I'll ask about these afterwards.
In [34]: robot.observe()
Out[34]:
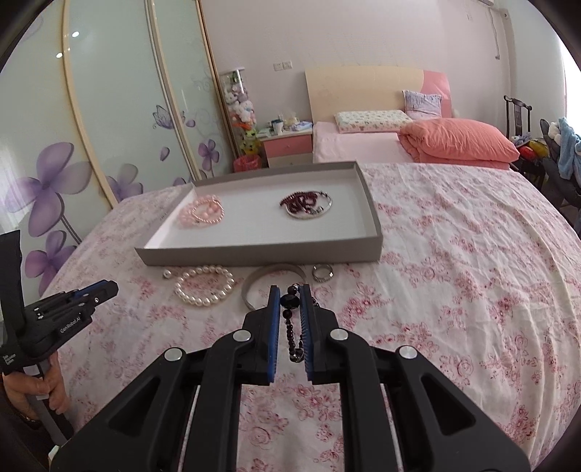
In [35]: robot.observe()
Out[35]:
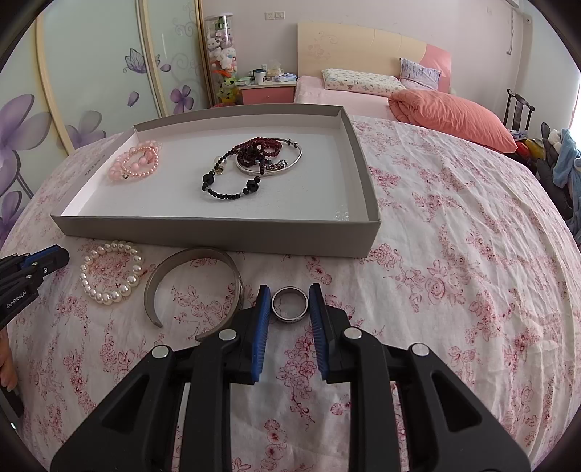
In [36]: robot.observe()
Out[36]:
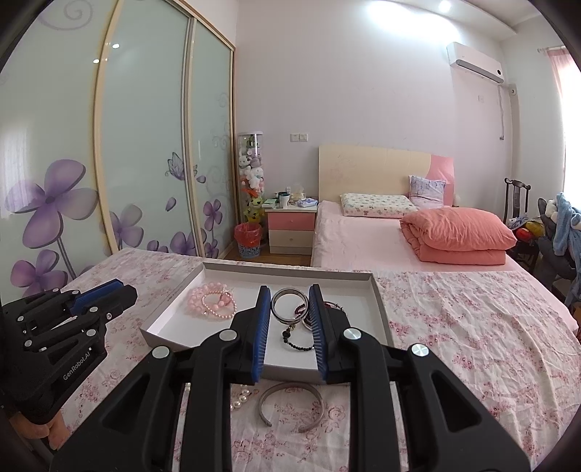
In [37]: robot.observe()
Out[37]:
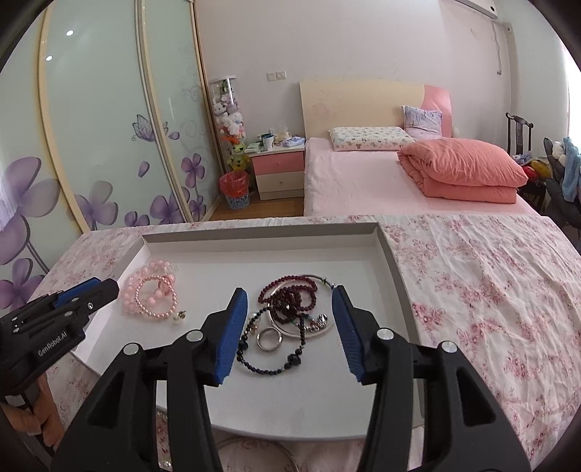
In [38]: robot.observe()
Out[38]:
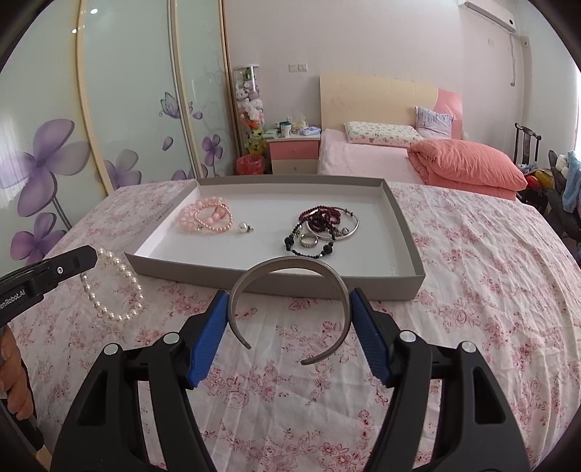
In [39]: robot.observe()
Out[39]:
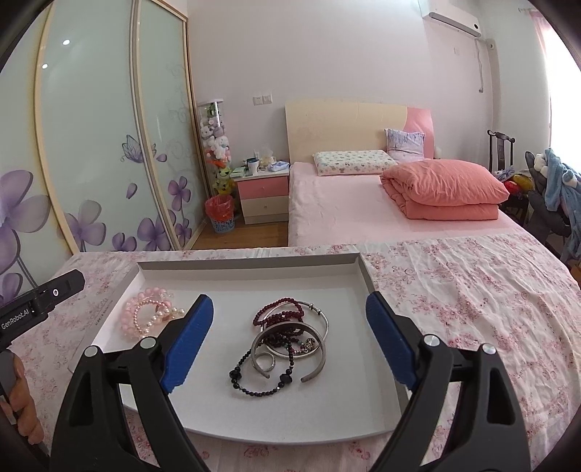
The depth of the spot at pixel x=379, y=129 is 1.8 m.
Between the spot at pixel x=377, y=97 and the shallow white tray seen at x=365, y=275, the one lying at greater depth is the spot at pixel x=377, y=97.
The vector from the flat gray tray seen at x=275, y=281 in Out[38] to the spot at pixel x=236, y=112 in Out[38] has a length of 2.2 m.
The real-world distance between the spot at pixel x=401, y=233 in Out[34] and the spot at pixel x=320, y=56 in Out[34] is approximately 2.2 m.
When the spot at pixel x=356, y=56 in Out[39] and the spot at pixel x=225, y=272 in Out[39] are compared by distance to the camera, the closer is the spot at pixel x=225, y=272 in Out[39].
